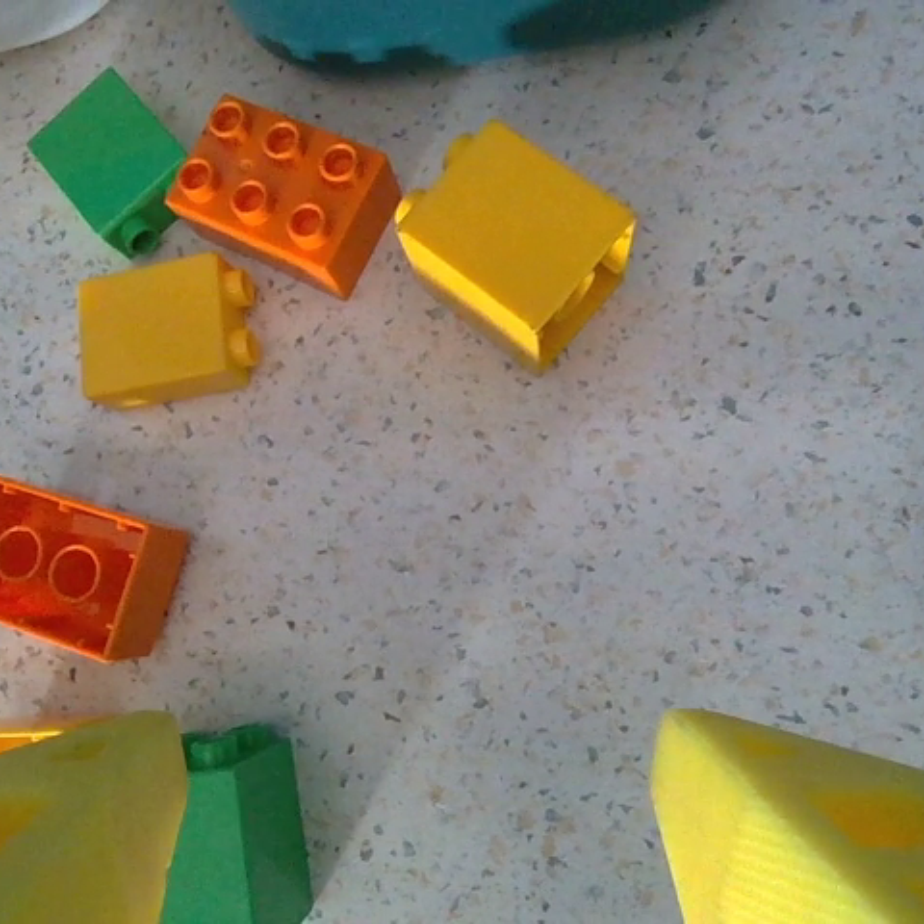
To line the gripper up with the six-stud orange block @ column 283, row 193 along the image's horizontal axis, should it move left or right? Left.
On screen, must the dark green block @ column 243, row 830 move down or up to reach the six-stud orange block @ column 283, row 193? Up.
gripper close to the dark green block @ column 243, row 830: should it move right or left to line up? Left.
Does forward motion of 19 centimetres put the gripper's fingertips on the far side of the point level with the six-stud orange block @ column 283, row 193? Yes.
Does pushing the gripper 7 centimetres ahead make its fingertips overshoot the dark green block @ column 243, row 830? Yes.
